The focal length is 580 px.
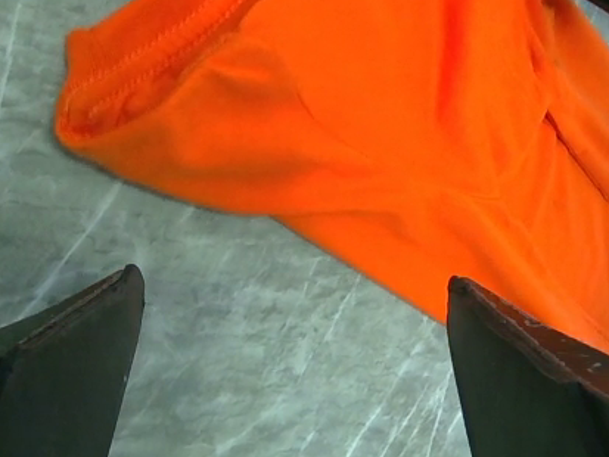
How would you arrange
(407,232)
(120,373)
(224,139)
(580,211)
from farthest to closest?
(580,211)
(407,232)
(224,139)
(120,373)

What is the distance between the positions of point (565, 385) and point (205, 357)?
191mm

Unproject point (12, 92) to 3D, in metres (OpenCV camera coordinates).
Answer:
(-0.093, -0.043, 0.184)

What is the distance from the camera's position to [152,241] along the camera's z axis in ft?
0.736

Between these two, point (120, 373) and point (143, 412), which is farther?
point (143, 412)

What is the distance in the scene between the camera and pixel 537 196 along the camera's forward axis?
382mm

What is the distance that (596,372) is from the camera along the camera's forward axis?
0.277 ft

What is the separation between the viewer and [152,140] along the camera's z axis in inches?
8.00

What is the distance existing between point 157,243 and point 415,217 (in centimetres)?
13.4

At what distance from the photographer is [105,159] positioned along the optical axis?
0.658ft

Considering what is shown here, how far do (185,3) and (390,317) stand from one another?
197 millimetres

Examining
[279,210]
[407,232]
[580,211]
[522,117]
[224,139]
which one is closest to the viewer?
[224,139]

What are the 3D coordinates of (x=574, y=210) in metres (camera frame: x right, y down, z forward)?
(0.201, -0.014, 0.424)

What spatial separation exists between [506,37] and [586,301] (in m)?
0.241

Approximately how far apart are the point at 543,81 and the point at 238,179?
8.98 inches

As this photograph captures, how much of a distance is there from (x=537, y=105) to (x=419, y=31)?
0.385ft

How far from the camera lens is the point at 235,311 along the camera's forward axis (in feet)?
0.838

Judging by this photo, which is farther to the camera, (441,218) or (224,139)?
(441,218)

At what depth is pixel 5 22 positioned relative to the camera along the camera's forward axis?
0.179m

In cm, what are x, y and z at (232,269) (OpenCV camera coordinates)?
(-3.1, 1.7, 25.0)

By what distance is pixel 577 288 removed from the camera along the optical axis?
44.4 cm

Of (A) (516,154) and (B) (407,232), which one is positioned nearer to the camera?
(B) (407,232)

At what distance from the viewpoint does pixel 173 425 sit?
0.809 feet
